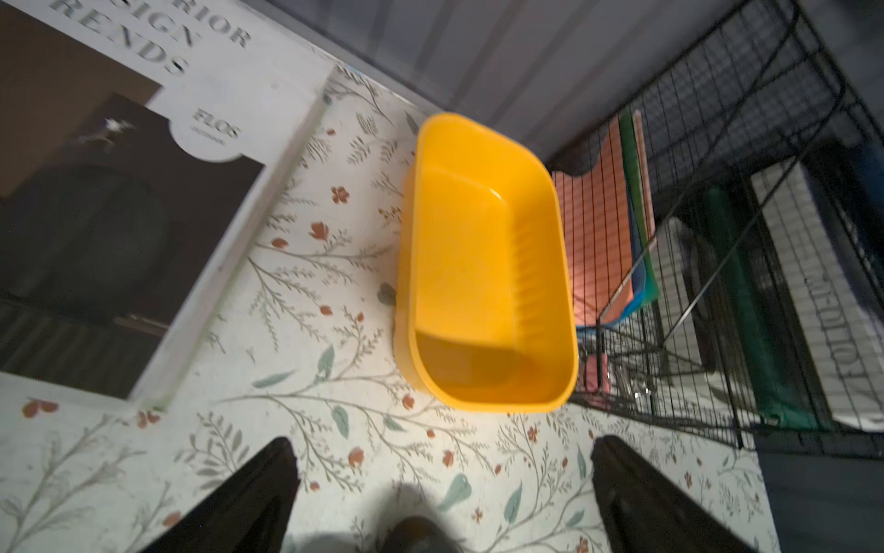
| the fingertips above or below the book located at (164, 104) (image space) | below |
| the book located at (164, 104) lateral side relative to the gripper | left |
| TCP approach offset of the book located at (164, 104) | 15.7 cm |
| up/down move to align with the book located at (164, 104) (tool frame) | 9.0 cm up |
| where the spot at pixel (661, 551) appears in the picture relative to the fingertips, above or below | below |
